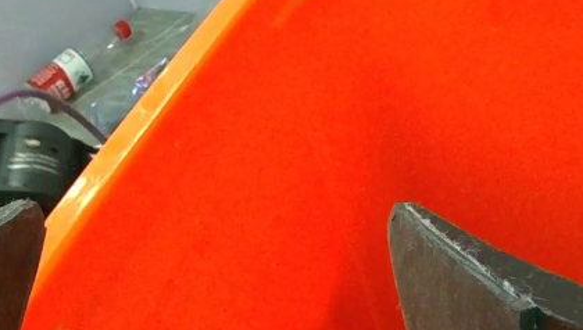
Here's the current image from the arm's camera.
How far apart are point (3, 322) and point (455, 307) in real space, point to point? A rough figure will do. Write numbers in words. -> eighty-nine millimetres
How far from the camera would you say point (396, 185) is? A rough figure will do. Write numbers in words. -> four hundred millimetres
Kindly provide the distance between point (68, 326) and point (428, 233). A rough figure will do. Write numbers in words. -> one hundred fifty millimetres
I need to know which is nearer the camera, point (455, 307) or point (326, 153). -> point (455, 307)
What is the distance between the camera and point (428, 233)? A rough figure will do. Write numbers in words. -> one hundred twenty-three millimetres
